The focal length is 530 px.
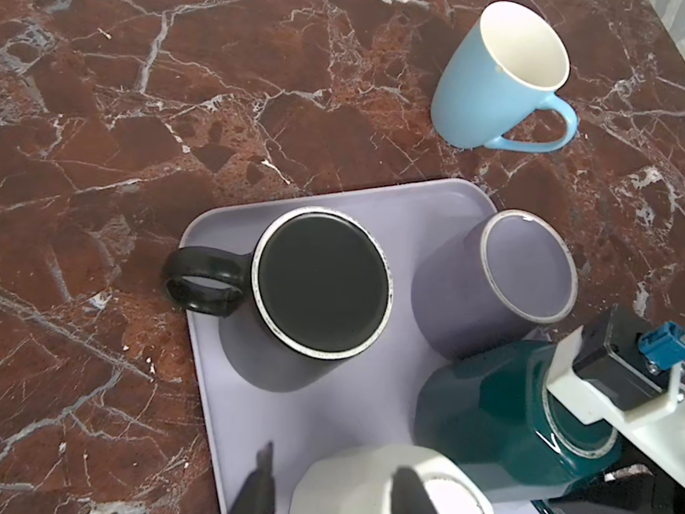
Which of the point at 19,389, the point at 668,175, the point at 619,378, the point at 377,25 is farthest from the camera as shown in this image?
the point at 668,175

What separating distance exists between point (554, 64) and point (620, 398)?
0.278 metres

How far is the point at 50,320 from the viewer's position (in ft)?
1.054

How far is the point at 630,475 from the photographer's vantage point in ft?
0.953

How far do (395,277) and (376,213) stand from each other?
0.051 m

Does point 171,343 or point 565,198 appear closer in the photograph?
point 171,343

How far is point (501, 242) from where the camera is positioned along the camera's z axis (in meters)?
0.361

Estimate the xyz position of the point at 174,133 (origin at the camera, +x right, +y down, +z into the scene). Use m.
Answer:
(-0.127, -0.089, 0.392)

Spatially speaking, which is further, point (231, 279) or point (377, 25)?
point (377, 25)

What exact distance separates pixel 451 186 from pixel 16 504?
0.361 m

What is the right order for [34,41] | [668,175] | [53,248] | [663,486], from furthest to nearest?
[668,175], [34,41], [53,248], [663,486]

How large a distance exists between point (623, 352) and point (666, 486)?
0.258ft

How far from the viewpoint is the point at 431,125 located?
1.602 ft

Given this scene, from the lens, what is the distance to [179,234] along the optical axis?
368mm

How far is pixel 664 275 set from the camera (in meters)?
0.528

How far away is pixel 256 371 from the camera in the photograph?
32.5 centimetres

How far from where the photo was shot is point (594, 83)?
0.602 metres

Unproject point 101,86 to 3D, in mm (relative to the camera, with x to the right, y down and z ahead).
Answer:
(-182, -121, 384)

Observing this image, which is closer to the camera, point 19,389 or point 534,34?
point 19,389

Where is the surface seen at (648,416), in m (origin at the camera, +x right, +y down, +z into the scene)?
(0.131, 0.063, 0.238)

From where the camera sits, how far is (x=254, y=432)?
340mm

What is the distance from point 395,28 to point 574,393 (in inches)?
15.02

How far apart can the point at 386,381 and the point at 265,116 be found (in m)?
0.215
